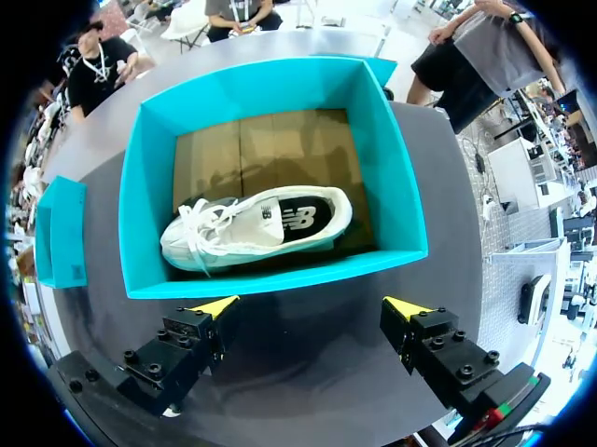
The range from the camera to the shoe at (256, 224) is 22.6 centimetres.
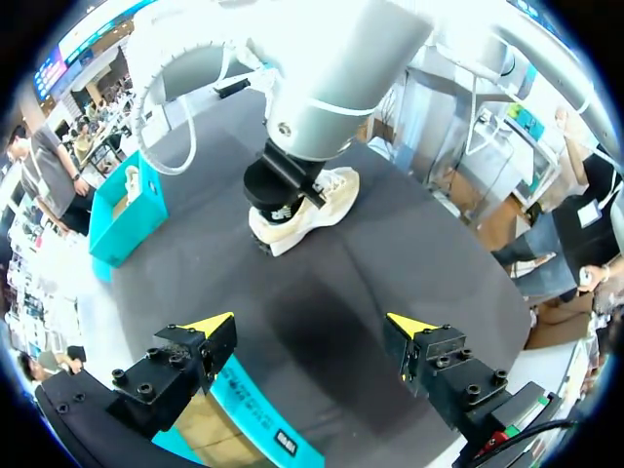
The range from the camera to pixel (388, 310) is 38.5 centimetres.
